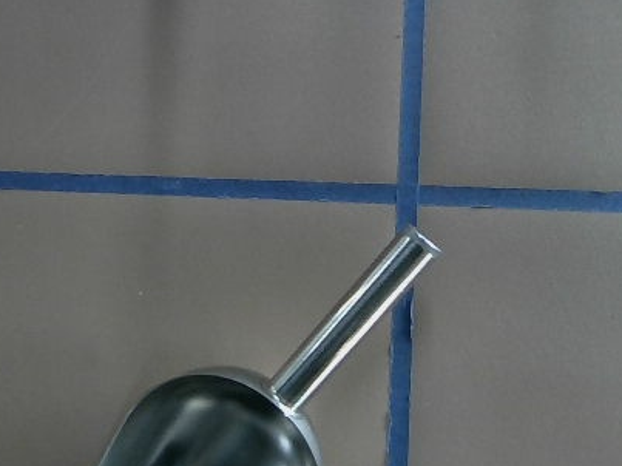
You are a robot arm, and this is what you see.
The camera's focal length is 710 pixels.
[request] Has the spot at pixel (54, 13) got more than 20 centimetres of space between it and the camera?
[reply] yes
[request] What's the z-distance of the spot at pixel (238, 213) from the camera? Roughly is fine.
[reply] approximately 37 centimetres
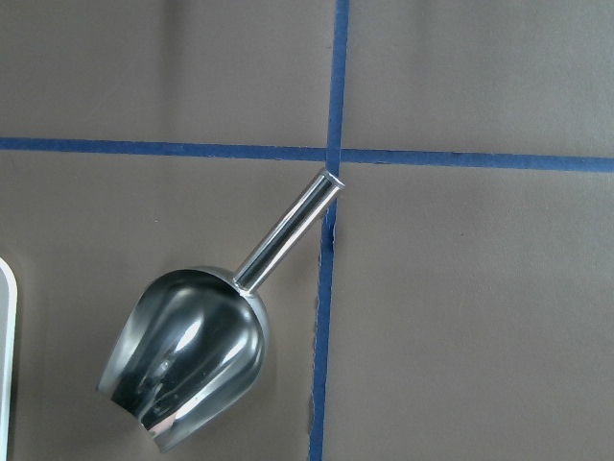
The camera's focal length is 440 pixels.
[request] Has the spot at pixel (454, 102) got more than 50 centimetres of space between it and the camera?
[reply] no
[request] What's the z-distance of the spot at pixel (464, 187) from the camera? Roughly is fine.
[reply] approximately 32 centimetres
